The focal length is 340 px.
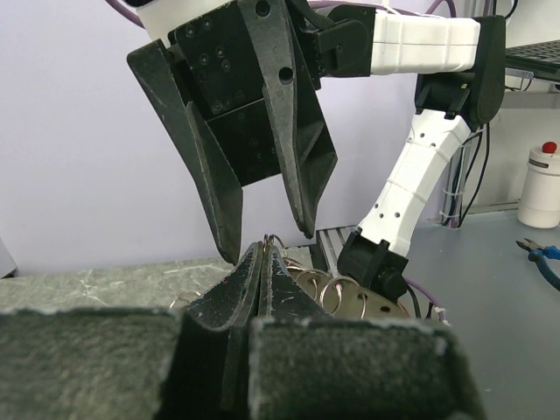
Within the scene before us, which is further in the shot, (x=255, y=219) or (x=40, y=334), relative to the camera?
(x=255, y=219)

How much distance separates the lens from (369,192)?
77.7 centimetres

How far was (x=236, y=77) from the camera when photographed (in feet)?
0.62

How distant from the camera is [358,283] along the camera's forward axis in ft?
1.51

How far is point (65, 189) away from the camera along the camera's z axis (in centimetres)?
72.2

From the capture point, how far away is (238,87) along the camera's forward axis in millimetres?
193

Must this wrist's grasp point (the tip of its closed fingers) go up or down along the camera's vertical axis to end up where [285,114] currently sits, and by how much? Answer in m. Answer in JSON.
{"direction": "up", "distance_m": 0.064}

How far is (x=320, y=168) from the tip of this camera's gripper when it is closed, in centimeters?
7.6

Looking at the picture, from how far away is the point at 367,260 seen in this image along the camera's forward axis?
457mm

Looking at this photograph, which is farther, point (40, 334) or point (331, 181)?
point (331, 181)

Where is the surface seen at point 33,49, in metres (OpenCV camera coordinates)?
(-0.437, -0.290, 0.603)

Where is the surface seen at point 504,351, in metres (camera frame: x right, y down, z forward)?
(0.310, 0.191, 0.466)

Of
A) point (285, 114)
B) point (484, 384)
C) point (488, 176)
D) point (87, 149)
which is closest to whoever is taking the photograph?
point (285, 114)

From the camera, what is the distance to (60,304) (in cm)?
65.4

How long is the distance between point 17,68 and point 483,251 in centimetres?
94.0

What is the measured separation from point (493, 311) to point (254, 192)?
0.49 m

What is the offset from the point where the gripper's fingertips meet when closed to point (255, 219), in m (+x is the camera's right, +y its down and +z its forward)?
(-0.046, -0.002, 0.629)

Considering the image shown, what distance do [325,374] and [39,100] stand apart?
79.6 centimetres

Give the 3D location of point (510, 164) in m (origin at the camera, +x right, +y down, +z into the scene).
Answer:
(0.559, -0.114, 0.818)

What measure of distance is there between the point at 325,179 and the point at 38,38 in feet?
2.19

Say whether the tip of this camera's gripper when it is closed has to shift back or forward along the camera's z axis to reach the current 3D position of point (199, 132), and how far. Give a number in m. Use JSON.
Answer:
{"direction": "forward", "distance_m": 0.030}

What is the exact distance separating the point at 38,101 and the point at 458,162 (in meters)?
0.84

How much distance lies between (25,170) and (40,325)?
2.749ft

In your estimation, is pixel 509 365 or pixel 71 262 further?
pixel 71 262

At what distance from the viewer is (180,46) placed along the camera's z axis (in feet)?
0.59

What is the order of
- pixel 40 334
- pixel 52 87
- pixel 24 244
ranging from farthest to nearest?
pixel 24 244
pixel 52 87
pixel 40 334

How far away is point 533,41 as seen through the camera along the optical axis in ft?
2.05
